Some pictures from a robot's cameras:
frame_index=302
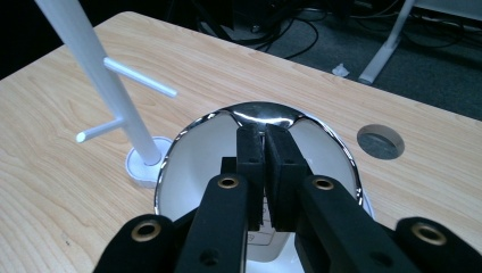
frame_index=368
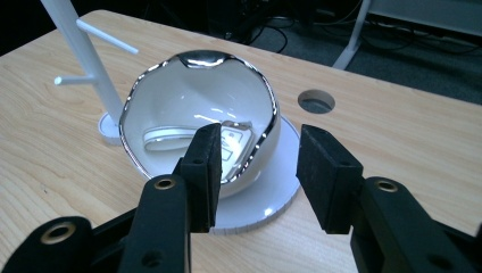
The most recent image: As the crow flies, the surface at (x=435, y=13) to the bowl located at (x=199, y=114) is 152.5 cm.
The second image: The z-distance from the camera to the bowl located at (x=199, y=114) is 25.9 cm.
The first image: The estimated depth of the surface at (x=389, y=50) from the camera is 135.0 cm.
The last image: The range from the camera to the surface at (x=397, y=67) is 142.9 cm.
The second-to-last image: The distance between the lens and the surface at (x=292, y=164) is 7.7 cm.
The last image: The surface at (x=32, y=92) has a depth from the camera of 37.6 cm.
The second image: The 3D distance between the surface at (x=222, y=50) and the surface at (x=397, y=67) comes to 139.9 cm.
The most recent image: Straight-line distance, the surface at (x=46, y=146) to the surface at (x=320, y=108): 35.7 cm.
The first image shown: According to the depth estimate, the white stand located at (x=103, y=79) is 17.8 cm from the camera.
